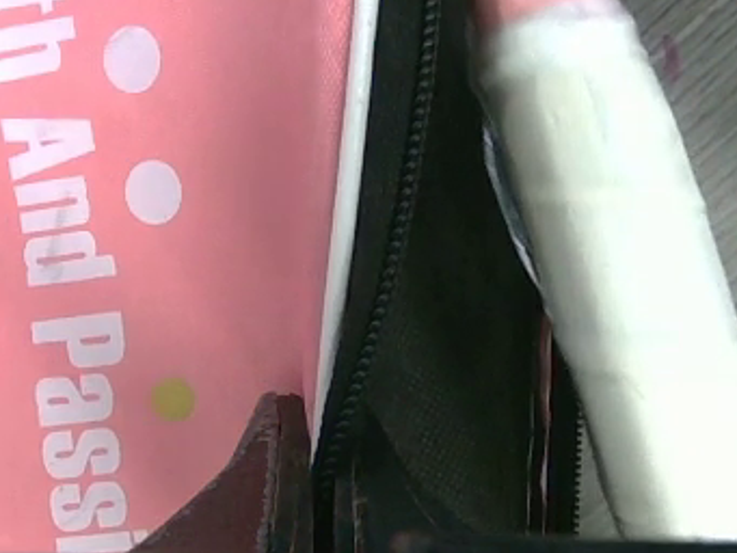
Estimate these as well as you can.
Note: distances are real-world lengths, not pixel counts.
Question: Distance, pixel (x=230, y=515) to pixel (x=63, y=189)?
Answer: 10.8 centimetres

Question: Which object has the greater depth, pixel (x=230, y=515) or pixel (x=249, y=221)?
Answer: pixel (x=249, y=221)

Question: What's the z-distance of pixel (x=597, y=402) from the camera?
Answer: 12.3 centimetres

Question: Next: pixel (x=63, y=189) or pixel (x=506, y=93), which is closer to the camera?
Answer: pixel (x=506, y=93)

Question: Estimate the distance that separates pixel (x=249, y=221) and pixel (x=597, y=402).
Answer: 7.7 centimetres

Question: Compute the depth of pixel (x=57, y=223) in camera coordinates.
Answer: 17.9 centimetres

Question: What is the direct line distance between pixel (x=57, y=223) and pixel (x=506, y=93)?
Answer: 10.3 centimetres

